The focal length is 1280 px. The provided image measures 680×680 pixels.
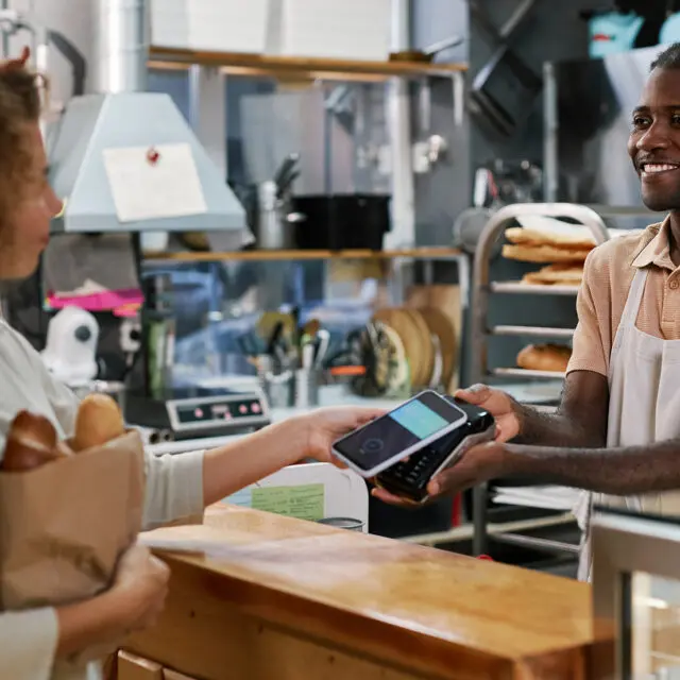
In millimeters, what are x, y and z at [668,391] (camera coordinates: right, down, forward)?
(528, 83, 2059)

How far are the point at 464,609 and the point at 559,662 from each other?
0.15 m

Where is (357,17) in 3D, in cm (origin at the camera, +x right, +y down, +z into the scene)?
(6, -111, 441)

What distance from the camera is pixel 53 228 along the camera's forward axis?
3773mm

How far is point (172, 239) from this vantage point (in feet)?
14.0

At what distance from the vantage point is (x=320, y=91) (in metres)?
4.67

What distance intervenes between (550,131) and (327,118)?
2.69 ft

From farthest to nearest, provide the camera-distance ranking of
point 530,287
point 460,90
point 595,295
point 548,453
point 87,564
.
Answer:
1. point 460,90
2. point 530,287
3. point 595,295
4. point 548,453
5. point 87,564

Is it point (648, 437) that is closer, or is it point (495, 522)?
point (648, 437)

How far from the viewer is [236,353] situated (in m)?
4.50

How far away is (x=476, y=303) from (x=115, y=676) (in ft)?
8.25

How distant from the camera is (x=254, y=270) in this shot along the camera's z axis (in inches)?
181

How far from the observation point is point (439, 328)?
4.75 m

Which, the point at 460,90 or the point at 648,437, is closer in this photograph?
the point at 648,437

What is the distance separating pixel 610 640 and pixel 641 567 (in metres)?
0.11

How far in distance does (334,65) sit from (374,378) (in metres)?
1.09

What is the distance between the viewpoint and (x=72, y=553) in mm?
1178

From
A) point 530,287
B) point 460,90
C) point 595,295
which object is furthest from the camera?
point 460,90

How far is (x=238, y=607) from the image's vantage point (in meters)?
1.50

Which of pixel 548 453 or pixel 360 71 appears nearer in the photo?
pixel 548 453

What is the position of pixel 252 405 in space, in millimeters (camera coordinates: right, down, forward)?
(-266, 198, 3885)

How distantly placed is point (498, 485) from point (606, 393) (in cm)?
212

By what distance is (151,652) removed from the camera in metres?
1.66
